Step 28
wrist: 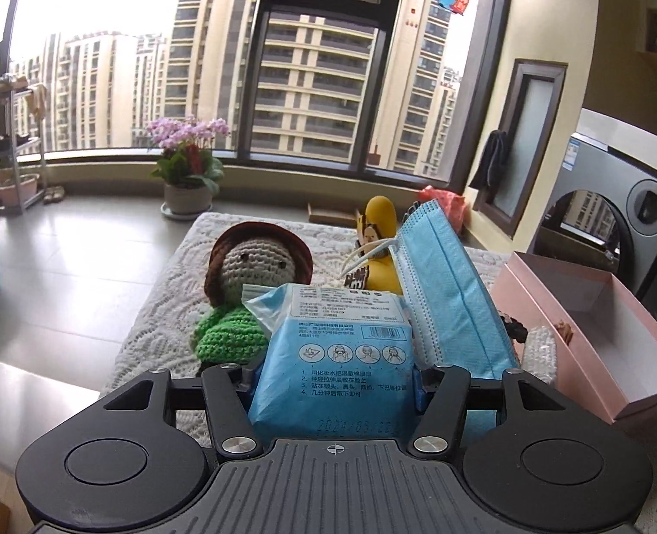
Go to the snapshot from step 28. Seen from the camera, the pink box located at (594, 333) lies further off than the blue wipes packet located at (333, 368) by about 206 mm.
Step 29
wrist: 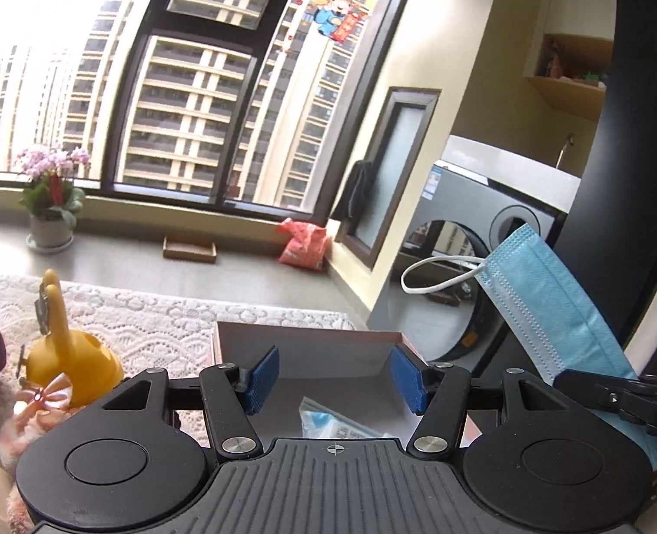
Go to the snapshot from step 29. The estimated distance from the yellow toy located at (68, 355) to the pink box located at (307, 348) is 208 mm.
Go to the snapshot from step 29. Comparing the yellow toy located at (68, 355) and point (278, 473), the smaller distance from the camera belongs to point (278, 473).
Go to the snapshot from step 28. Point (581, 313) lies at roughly 333 mm from the camera.
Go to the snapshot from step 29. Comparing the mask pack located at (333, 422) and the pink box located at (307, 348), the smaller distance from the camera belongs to the mask pack.
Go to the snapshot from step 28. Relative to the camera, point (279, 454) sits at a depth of 57 mm.
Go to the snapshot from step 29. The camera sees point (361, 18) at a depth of 1583 mm.
